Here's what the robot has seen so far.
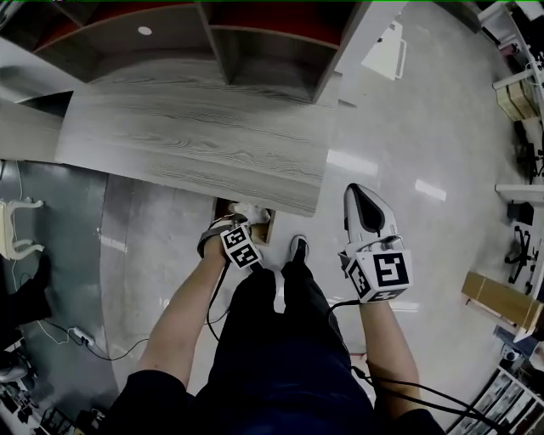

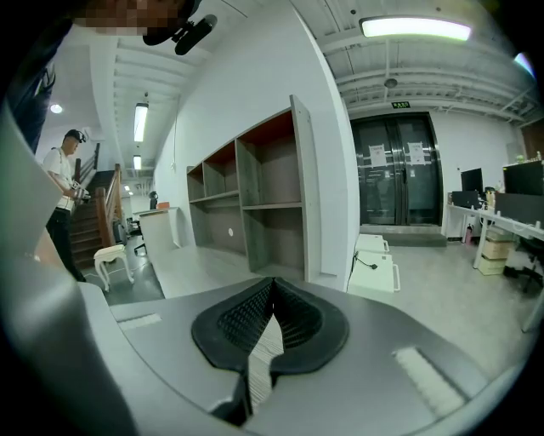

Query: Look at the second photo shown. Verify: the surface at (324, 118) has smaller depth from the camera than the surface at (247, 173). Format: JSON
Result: {"result": true}
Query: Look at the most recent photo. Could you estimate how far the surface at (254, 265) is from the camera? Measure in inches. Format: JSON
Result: {"result_in": 20.3}
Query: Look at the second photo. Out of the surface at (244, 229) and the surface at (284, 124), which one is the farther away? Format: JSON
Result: {"result": "surface at (244, 229)"}
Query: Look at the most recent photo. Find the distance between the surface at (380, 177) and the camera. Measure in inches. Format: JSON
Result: {"result_in": 84.9}
